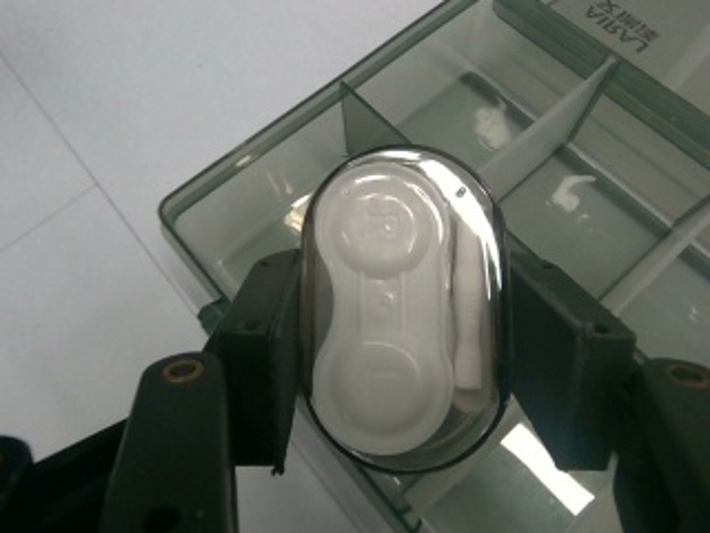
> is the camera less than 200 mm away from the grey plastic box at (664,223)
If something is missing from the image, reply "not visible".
Yep
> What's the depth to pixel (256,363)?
About 69 mm
